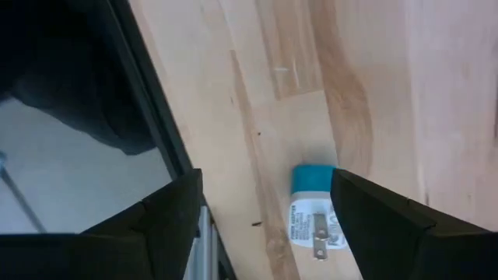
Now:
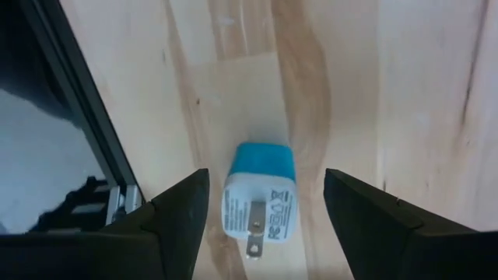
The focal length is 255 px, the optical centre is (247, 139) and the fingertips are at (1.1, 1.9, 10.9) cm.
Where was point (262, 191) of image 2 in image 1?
[322, 205]
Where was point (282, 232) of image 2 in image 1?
[340, 239]
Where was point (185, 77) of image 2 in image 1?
[249, 115]
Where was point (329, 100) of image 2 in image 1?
[371, 126]
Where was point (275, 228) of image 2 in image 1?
[333, 236]
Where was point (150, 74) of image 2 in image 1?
[220, 114]
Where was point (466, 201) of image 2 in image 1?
out of view
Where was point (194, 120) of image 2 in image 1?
[255, 148]
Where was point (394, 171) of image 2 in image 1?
[436, 184]
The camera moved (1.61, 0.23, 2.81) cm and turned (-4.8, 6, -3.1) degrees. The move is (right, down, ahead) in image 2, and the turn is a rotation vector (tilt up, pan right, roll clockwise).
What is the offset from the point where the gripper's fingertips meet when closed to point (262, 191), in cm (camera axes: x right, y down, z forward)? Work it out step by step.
Match in image 1: (322, 205)
Lens distortion: small
Corrected for the turn = (322, 205) rotated by (4.8, -6, 3.1) degrees = (290, 184)
Shift in x = 290 − 262 = 28 px
Pixels from centre = 290 − 247 = 43 px
Depth = (focal length × move right − pixels from centre × move ahead) / shift = (255 × 1.61 − 43 × 2.81) / 28 = (410.55 − 120.83) / 28 = 289.72 / 28 = 10.3 cm
Right of the camera = (x − centre x) × depth / focal length = (262 − 247) × 10.3 / 255 = 0.6 cm
Down from the camera = (y − centre y) × depth / focal length = (191 − 139) × 10.3 / 255 = 2.1 cm
Offset = (right, down, depth) − fingertips = (0.6, 2.1, 10.3) − (1.1, 1.9, 10.9) = (-0.5, 0.2, -0.6) cm
Between the fingers? yes
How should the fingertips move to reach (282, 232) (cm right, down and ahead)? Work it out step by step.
Match in image 1: (340, 239)
Lens distortion: small
Corrected for the turn = (340, 239) rotated by (4.8, -6, 3.1) degrees = (304, 216)
Shift in x = 304 − 282 = 22 px
Pixels from centre = 304 − 247 = 57 px
Depth = (focal length × move right − pixels from centre × move ahead) / shift = (255 × 1.61 − 57 × 2.81) / 22 = (410.55 − 160.17) / 22 = 250.38 / 22 = 11.4 cm
Right of the camera = (x − centre x) × depth / focal length = (282 − 247) × 11.4 / 255 = 1.6 cm
Down from the camera = (y − centre y) × depth / focal length = (232 − 139) × 11.4 / 255 = 4.2 cm
Offset = (right, down, depth) − fingertips = (1.6, 4.2, 11.4) − (1.1, 1.9, 10.9) = (0.5, 2.3, 0.5) cm
Between the fingers? no
